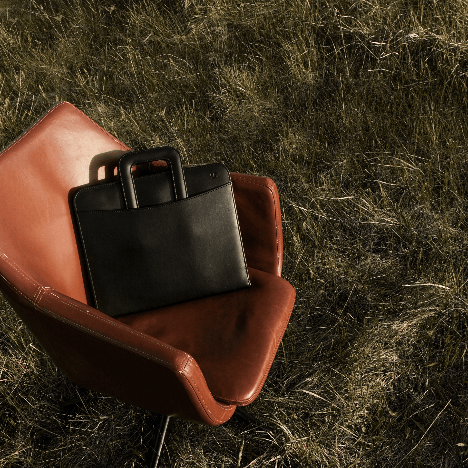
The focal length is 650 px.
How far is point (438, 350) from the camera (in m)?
1.733
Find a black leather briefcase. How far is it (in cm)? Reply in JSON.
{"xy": [160, 235], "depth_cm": 150.7}
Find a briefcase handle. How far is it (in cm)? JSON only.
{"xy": [148, 158], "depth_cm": 150.7}
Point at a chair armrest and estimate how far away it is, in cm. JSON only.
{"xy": [259, 222], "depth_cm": 157.6}
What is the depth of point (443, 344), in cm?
175.3
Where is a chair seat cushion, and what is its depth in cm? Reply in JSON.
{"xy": [227, 333], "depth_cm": 145.7}
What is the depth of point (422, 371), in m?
1.710
